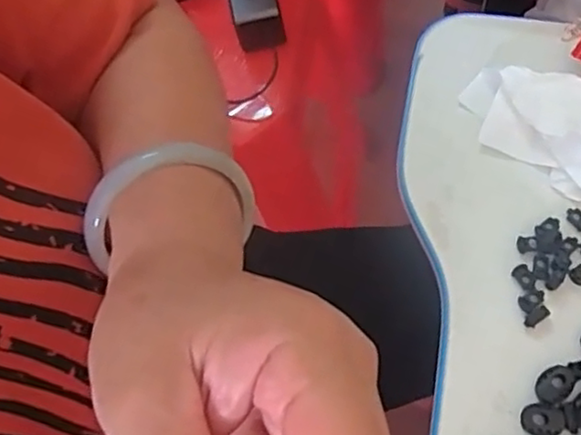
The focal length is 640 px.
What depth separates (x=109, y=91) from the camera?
30.5 cm

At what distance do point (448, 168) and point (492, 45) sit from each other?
0.10 metres

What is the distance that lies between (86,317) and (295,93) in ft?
1.45

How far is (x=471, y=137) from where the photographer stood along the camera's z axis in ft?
1.36

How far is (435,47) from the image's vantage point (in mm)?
450

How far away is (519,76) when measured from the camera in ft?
1.34

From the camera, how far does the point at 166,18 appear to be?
35.1 cm

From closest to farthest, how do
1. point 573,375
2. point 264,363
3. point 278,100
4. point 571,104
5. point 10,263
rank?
point 264,363 < point 10,263 < point 573,375 < point 571,104 < point 278,100

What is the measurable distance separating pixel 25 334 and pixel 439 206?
0.811ft

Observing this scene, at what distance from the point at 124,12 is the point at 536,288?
0.27 metres

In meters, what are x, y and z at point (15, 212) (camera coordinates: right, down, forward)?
(-0.103, -0.002, 0.257)

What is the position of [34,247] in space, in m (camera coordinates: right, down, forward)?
(-0.096, 0.011, 0.256)

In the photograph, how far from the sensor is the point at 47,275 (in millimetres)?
259

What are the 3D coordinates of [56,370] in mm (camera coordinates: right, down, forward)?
(-91, 59, 266)

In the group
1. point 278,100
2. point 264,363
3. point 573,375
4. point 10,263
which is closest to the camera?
point 264,363

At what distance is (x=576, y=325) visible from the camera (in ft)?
1.17

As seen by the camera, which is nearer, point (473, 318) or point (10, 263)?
point (10, 263)

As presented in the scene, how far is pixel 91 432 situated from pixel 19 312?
63 millimetres

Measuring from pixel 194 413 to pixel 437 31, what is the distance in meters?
0.36

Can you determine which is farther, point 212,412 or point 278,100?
point 278,100

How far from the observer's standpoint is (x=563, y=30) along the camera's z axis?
437 millimetres

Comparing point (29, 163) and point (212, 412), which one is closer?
point (212, 412)

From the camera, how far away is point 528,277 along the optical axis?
1.213ft
